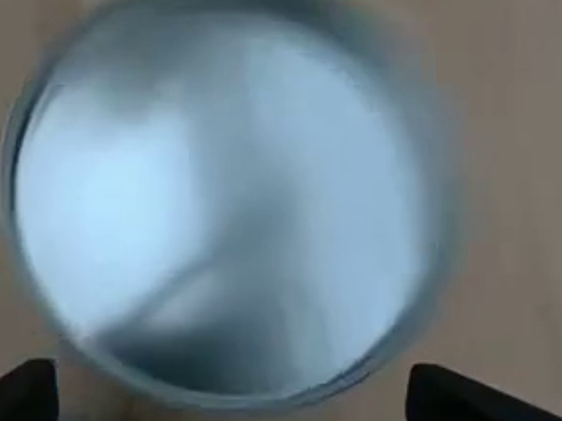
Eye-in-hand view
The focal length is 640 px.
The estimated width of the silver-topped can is 0.068 m.
